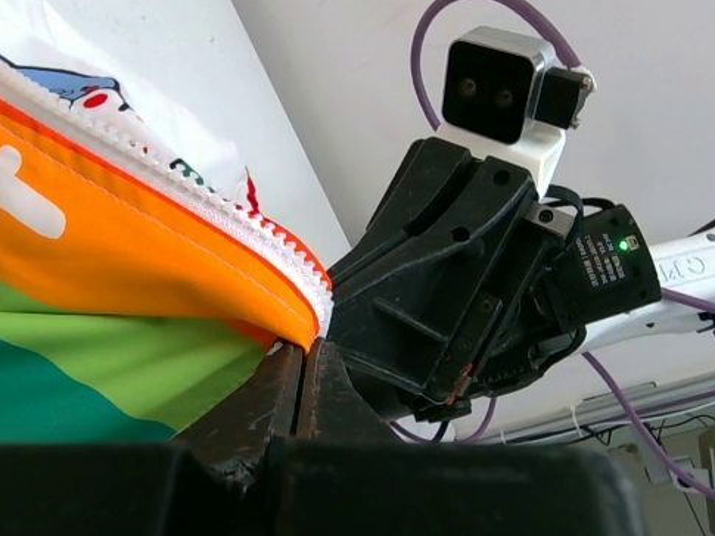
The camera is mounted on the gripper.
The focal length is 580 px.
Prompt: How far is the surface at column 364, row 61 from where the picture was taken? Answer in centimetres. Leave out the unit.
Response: 79.2

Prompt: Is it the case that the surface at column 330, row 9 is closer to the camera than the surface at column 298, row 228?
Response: nope

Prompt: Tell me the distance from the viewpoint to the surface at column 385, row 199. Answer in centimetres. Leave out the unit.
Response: 25.2

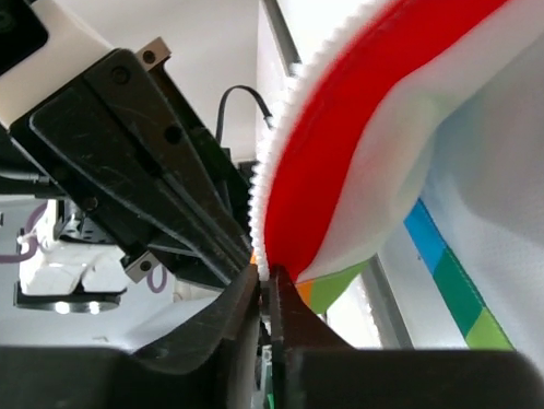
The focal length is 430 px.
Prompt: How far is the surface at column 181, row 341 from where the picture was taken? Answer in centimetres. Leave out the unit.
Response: 8.1

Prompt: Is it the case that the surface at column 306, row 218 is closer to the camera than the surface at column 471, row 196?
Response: yep

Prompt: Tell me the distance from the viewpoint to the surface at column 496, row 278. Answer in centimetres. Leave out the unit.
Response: 15.3

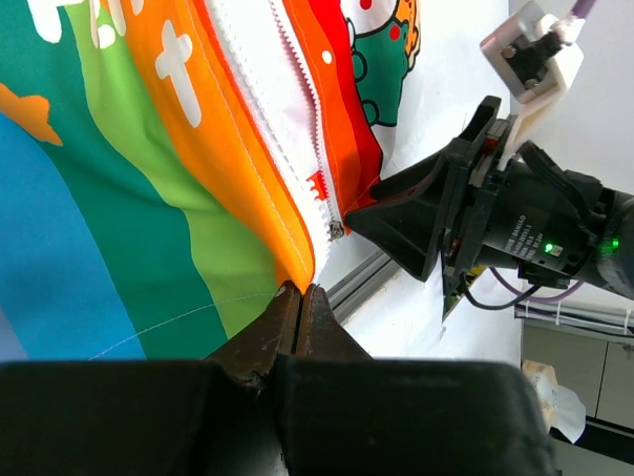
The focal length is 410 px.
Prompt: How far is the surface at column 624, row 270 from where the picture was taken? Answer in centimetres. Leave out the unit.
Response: 17.6

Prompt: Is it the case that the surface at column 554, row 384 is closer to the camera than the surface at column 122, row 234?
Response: nope

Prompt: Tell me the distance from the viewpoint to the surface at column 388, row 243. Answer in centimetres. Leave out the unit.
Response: 30.5

